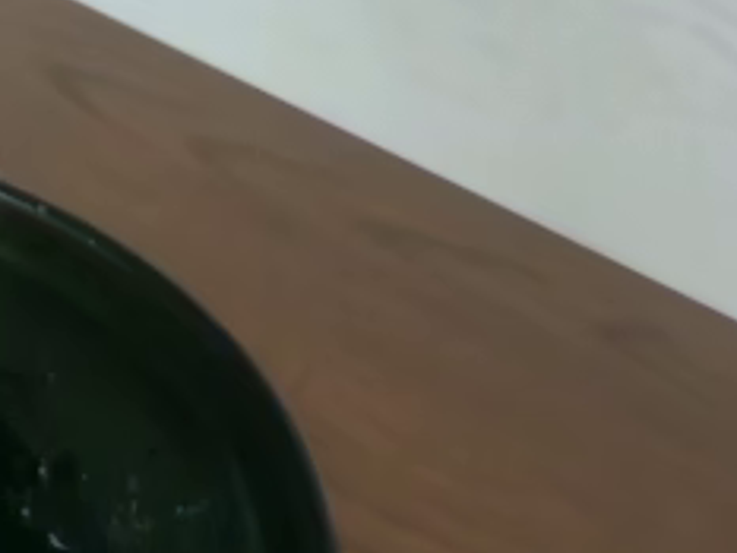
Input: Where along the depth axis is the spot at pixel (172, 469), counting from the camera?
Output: 33.7 cm.
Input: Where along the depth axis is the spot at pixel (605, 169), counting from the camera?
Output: 58.5 cm.
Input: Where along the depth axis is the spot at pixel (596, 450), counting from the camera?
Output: 43.6 cm.
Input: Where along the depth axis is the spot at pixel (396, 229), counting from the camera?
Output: 54.4 cm.
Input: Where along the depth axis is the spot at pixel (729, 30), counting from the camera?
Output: 53.5 cm.
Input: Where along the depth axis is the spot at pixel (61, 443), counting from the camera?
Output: 33.1 cm.
